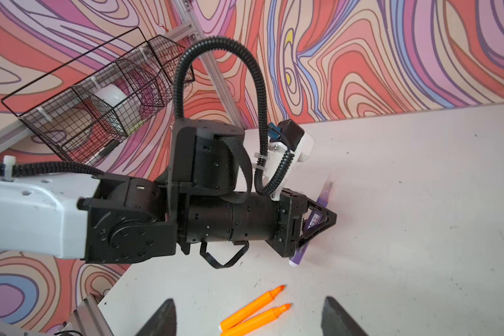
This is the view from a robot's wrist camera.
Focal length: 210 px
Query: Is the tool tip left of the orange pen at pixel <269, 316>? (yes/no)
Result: yes
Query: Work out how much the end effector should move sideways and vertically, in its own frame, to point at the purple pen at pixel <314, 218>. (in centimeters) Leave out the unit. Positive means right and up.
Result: [9.1, -8.3]
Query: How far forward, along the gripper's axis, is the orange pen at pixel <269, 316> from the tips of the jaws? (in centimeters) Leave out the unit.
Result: 15.2
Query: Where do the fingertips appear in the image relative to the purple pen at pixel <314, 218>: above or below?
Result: below
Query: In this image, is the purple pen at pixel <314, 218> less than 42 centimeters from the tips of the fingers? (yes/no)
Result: yes
